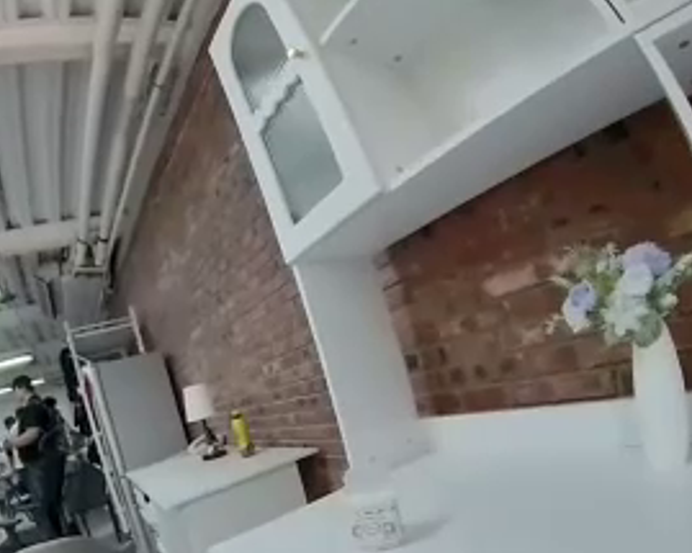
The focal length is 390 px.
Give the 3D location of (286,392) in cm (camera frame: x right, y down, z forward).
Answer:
(-23.0, 46.5, 152.9)

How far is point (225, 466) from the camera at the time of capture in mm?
1417

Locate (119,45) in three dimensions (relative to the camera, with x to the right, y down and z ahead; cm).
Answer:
(-97.6, -118.9, 164.6)

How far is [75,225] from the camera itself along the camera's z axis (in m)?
2.906

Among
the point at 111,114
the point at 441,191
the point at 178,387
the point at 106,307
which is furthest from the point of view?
the point at 106,307

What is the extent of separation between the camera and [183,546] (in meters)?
1.065

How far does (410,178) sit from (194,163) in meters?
1.573

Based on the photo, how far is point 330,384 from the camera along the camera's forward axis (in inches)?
32.77

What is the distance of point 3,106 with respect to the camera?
171.4 centimetres

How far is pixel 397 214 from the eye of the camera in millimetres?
810

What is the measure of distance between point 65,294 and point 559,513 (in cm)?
426.8

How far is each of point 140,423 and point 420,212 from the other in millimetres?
2371

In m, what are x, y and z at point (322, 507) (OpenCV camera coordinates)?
(-0.026, 0.446, 0.675)

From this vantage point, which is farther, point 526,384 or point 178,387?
point 178,387

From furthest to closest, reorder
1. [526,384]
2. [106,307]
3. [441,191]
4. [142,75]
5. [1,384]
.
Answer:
1. [106,307]
2. [1,384]
3. [142,75]
4. [526,384]
5. [441,191]

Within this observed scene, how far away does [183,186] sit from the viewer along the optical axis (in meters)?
2.041

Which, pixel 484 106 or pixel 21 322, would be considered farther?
pixel 21 322

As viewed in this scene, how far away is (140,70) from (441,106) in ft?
4.841

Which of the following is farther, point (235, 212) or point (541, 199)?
point (235, 212)

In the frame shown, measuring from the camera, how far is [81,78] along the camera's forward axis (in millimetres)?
1884

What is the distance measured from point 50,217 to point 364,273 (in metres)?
3.116

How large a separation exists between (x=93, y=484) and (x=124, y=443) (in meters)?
0.826

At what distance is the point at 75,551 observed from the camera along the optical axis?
2.456 ft
